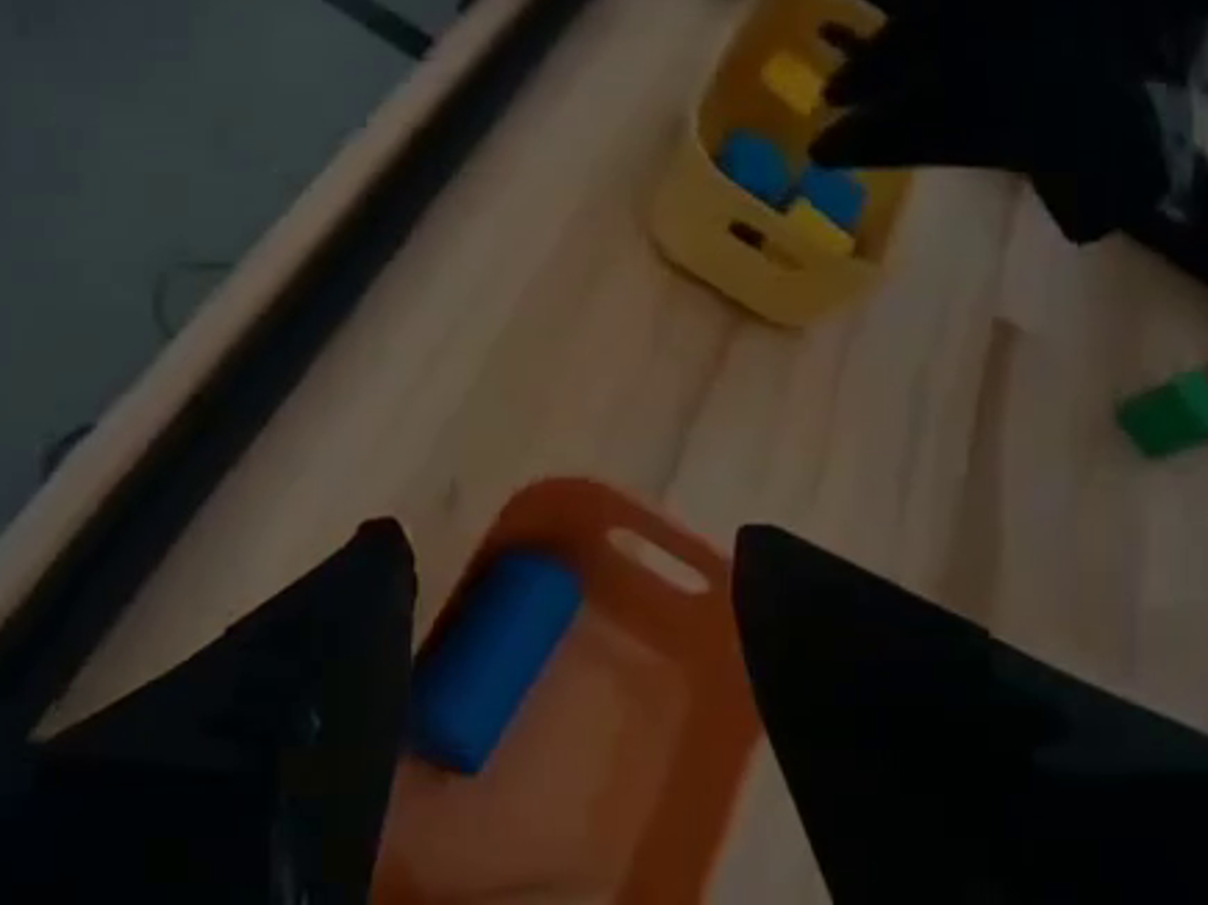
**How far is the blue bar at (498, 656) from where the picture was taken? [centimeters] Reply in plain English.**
The distance from the camera to the blue bar at (498, 656) is 25.3 cm.

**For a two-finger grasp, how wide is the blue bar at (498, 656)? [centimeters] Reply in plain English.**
In reality, the blue bar at (498, 656) is 3.2 cm wide.

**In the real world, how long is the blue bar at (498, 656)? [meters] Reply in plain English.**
The actual length of the blue bar at (498, 656) is close to 0.067 m.

